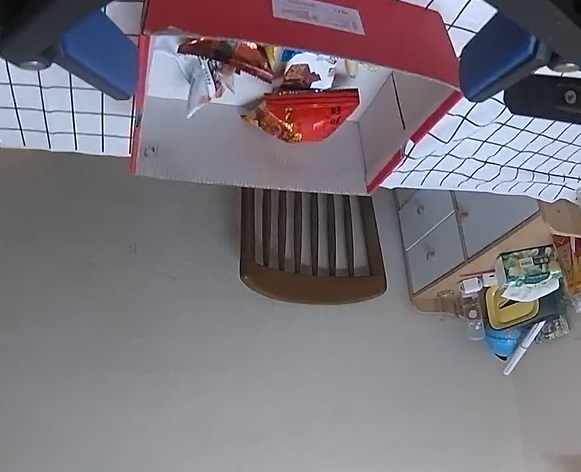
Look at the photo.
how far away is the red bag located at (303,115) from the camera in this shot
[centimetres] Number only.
49.3
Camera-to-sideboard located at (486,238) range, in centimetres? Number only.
104.1
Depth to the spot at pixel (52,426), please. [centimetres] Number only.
102.9
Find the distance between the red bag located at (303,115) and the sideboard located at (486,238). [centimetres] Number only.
70.4
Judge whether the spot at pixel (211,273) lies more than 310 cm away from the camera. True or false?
False.
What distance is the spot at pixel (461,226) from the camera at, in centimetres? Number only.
114.3
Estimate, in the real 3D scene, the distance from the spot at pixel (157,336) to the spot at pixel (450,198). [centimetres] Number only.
80.8
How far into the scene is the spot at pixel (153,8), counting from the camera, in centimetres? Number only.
31.7
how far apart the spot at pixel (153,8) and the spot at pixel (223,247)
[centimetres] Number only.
102.2
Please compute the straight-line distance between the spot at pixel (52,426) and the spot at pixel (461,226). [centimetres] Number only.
109.8
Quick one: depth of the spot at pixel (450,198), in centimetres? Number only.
119.3
